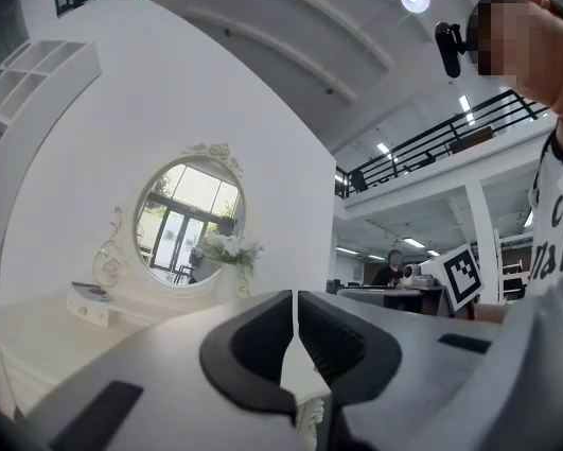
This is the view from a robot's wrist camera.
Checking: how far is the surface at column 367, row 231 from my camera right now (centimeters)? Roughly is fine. roughly 370 cm
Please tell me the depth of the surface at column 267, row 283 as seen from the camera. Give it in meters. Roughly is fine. roughly 0.75 m
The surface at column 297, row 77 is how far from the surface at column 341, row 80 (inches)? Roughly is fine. roughly 49 in
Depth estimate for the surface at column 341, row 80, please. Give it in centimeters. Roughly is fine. roughly 326 cm
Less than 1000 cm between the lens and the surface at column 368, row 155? yes
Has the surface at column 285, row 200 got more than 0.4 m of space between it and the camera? yes
